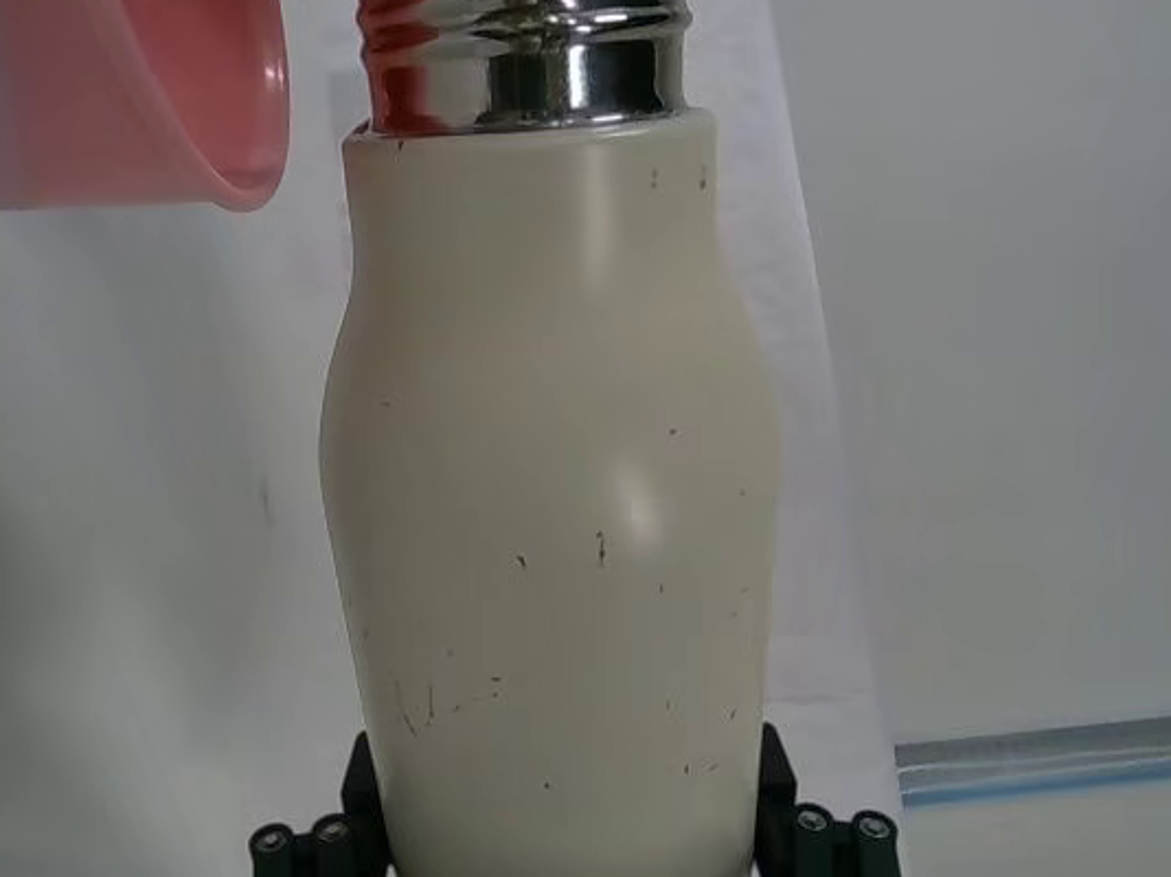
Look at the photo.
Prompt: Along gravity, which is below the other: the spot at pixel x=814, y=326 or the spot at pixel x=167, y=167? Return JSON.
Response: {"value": "spot at pixel x=167, y=167"}

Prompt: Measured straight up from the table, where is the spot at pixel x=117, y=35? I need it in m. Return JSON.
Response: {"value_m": 0.085}

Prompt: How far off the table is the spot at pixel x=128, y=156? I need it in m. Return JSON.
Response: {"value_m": 0.078}

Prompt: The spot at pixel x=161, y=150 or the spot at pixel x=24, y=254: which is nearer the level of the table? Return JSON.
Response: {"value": "spot at pixel x=24, y=254"}

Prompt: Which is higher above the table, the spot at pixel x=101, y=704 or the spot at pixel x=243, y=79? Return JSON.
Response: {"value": "spot at pixel x=243, y=79"}

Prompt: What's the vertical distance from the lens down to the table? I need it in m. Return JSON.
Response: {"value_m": 0.122}

